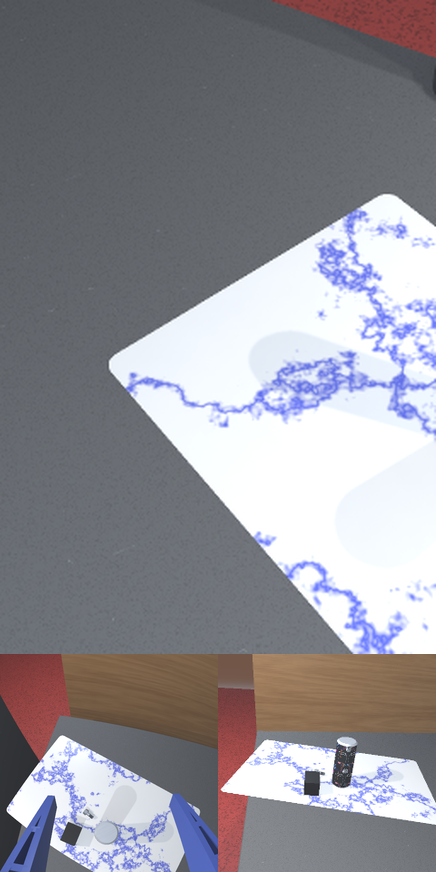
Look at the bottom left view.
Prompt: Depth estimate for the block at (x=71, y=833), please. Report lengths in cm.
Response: 42.9 centimeters

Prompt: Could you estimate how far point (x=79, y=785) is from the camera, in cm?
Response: 52.8 centimeters

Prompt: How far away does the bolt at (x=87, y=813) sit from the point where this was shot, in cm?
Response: 48.1 centimeters

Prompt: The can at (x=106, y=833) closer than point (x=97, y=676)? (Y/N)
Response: Y

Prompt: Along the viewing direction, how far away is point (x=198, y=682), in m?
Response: 0.512 meters

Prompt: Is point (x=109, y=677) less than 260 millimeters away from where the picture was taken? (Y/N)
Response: N

